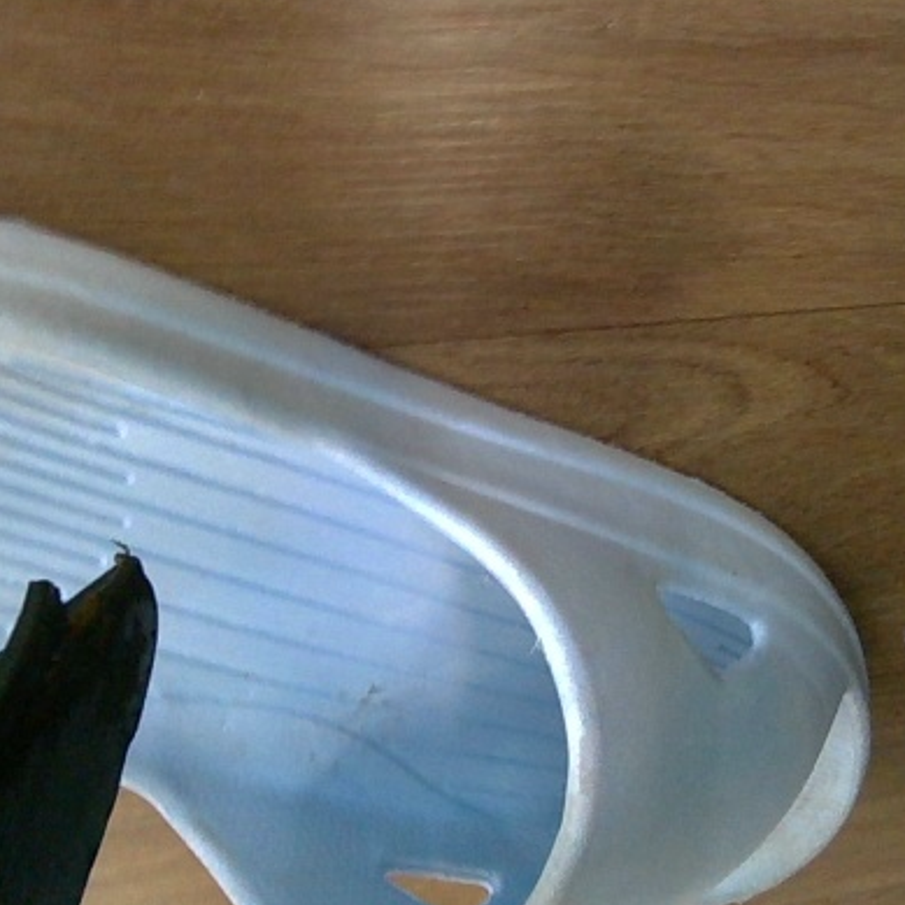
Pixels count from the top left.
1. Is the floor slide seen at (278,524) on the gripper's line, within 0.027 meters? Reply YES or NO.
NO.
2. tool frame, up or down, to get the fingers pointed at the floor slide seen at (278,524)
Down.
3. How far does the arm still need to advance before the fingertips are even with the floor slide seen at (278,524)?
About 1.7 inches.
